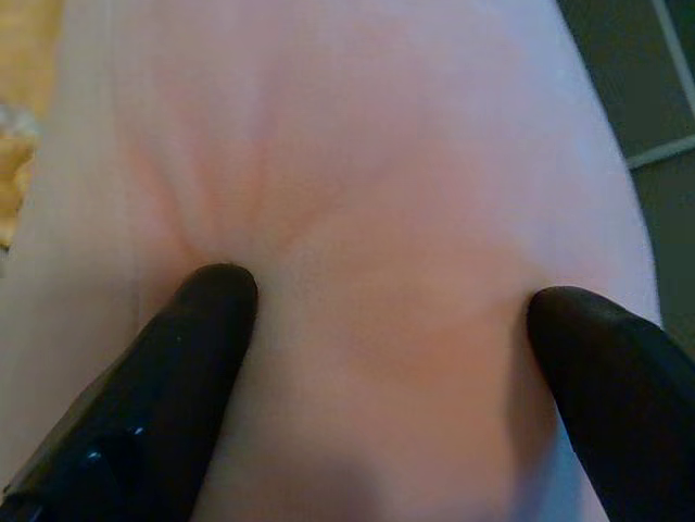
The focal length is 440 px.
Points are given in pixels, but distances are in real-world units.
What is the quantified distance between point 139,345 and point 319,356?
0.038 metres

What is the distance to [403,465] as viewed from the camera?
0.284 feet

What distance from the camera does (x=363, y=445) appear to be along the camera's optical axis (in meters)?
0.087

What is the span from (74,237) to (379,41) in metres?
0.084

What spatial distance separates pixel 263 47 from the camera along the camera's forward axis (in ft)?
0.337

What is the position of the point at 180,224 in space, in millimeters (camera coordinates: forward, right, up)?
(98, -38, 8)

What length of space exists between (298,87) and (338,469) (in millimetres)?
83

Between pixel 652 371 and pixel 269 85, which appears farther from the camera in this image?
pixel 269 85

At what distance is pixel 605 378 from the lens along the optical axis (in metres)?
0.075

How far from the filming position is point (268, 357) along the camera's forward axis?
0.308 feet

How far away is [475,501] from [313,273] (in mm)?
56

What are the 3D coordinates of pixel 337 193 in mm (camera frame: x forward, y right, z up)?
(100, -3, 15)

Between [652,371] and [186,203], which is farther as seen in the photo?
[186,203]

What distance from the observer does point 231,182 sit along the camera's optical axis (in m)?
0.100

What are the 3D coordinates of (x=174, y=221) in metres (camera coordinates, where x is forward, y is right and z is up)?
(0.098, -0.039, 0.009)

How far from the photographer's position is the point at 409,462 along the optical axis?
0.286 feet

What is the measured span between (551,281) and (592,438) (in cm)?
3.9

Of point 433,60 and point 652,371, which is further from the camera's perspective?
point 433,60

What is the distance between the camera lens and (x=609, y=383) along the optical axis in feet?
0.243

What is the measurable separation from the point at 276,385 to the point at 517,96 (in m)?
0.094

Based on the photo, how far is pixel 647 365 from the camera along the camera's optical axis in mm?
68
